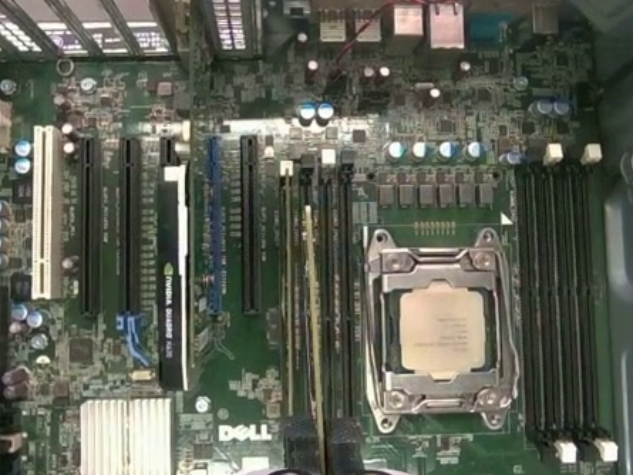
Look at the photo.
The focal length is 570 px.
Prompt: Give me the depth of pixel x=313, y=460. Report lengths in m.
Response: roughly 0.141 m

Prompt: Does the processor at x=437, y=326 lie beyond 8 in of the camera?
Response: yes

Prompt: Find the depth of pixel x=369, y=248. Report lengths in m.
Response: roughly 0.293 m

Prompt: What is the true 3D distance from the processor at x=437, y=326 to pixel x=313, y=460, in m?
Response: roughly 0.159 m

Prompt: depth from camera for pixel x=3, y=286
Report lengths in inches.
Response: roughly 10.7 in

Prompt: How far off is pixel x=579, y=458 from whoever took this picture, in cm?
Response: roughly 28.4 cm

